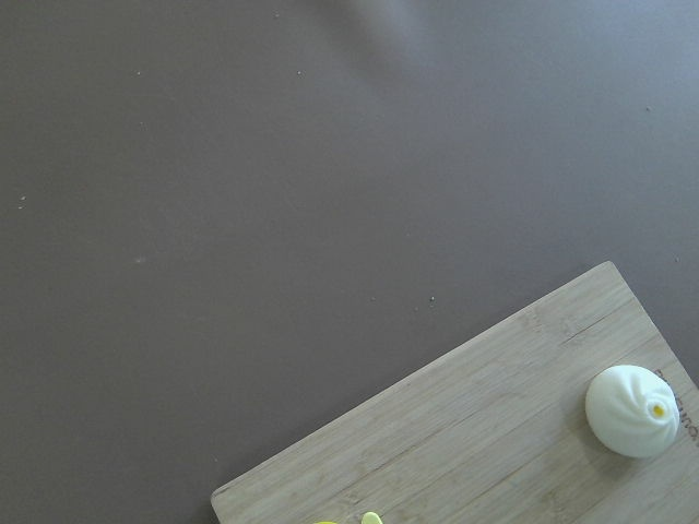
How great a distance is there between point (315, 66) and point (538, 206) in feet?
0.710

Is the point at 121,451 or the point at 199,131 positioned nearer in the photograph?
the point at 121,451

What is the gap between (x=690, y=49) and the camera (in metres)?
0.488

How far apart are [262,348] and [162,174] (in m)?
0.148

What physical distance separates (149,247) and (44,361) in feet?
0.320

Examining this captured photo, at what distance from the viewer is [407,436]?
32.9 cm

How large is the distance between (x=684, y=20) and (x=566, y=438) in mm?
433

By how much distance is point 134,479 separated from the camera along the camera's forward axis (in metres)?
0.312

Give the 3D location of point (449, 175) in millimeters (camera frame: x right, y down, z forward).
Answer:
(80, -72, 407)

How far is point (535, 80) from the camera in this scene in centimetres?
44.8

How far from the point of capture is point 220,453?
0.323 metres

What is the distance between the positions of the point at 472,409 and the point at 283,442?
0.127 m

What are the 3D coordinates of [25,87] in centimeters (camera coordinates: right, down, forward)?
(-24.1, -13.1, 37.5)

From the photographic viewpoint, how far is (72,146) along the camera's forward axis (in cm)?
36.7

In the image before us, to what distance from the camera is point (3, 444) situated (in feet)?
1.006

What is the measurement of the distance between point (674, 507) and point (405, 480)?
0.615 feet

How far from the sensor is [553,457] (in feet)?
1.109

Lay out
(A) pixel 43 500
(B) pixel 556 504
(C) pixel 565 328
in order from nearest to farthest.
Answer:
(A) pixel 43 500, (B) pixel 556 504, (C) pixel 565 328

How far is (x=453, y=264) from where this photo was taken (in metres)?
0.386

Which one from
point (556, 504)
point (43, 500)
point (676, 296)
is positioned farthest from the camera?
point (676, 296)

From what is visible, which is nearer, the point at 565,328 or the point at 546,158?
the point at 565,328

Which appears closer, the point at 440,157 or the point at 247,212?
the point at 247,212

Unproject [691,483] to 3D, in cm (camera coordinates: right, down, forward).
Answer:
(23.6, 15.1, 34.7)
